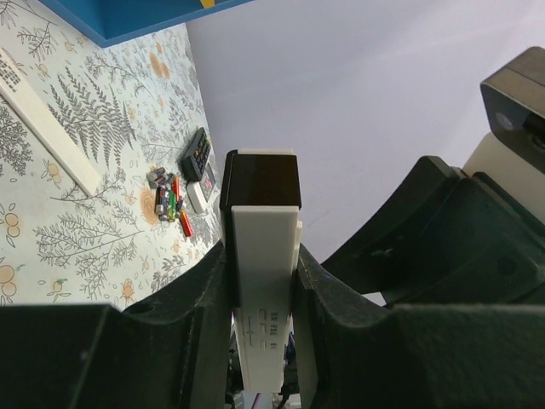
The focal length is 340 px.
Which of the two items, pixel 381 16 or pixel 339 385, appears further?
pixel 381 16

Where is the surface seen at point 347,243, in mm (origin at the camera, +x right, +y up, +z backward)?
(46, -20, -191)

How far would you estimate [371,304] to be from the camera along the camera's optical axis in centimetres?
7.9

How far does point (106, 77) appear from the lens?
1.245 ft

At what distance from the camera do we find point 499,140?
0.161m

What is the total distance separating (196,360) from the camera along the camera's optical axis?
63 millimetres

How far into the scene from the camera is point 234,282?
114 mm

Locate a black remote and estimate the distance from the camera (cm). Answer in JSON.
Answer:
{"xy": [197, 153], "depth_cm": 57.9}

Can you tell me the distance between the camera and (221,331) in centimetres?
9.9

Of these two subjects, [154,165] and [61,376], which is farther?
[154,165]

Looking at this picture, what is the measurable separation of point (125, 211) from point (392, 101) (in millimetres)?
659

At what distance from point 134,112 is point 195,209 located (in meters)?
0.192

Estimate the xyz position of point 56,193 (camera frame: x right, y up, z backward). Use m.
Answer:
(-0.167, 0.011, -0.265)

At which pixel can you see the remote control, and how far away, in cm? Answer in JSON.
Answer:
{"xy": [264, 281], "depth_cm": 11.2}

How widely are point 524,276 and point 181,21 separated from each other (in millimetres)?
386

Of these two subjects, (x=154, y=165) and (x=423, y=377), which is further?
(x=154, y=165)

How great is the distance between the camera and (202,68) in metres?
0.834

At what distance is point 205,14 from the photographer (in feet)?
1.188

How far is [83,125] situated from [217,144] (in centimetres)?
52.4
